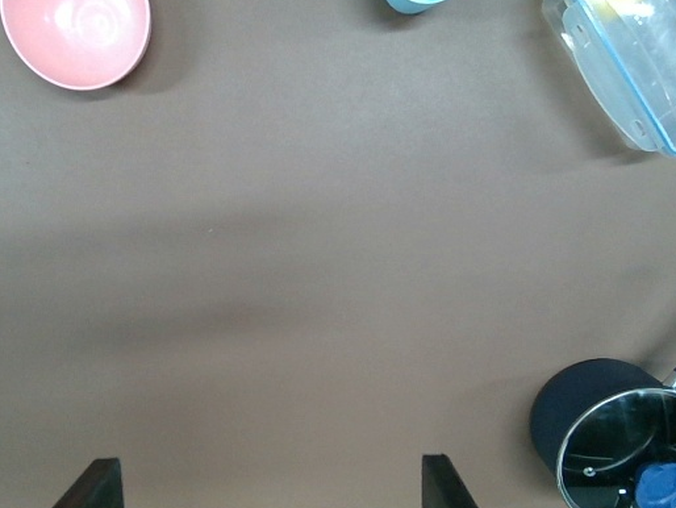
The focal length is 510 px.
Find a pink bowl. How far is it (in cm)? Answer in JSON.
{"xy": [75, 15], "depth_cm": 49.7}
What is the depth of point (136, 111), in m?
0.530
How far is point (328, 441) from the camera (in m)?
0.628
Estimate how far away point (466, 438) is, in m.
0.625
